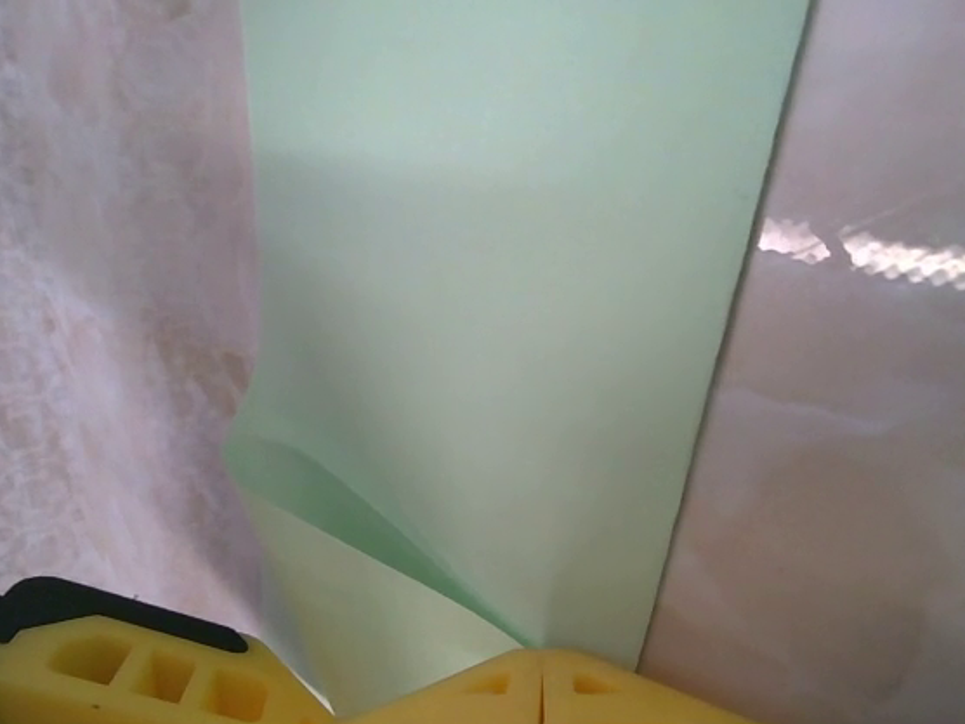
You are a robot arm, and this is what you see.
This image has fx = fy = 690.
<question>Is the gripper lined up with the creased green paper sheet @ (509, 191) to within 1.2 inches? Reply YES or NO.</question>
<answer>NO</answer>
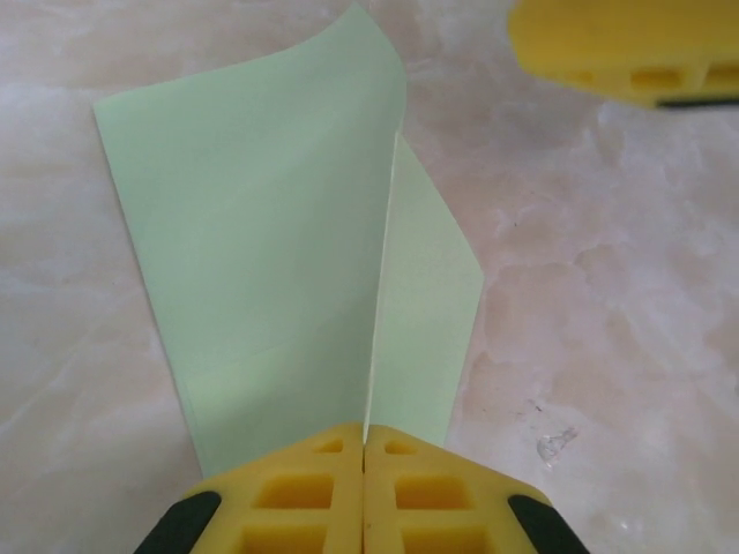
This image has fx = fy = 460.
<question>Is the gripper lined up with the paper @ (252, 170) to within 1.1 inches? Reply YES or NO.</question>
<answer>NO</answer>
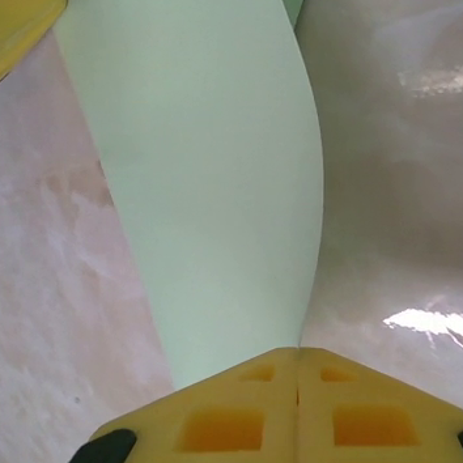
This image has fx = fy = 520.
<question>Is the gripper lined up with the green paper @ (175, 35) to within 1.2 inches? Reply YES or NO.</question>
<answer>NO</answer>
